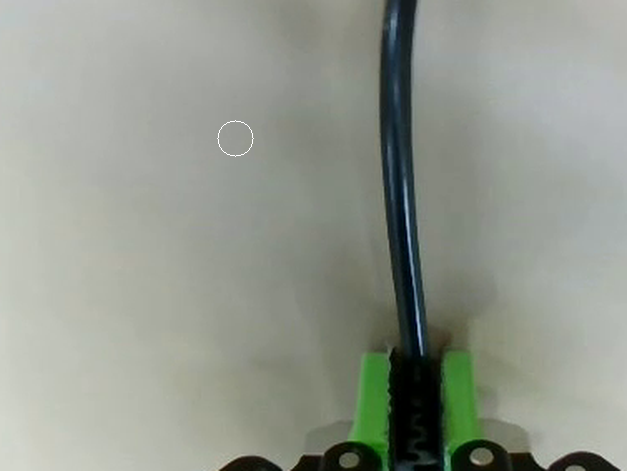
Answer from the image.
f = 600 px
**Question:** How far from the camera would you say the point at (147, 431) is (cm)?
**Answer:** Roughly 17.2 cm

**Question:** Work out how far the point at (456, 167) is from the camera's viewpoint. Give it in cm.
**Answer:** Roughly 13.8 cm

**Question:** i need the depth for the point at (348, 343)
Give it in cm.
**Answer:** Roughly 15.5 cm

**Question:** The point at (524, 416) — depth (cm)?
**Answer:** Roughly 15.6 cm

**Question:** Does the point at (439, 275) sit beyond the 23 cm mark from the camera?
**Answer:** Nope

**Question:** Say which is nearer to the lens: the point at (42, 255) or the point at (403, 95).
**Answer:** The point at (403, 95)

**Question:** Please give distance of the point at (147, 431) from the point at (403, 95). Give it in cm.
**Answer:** Roughly 12.2 cm

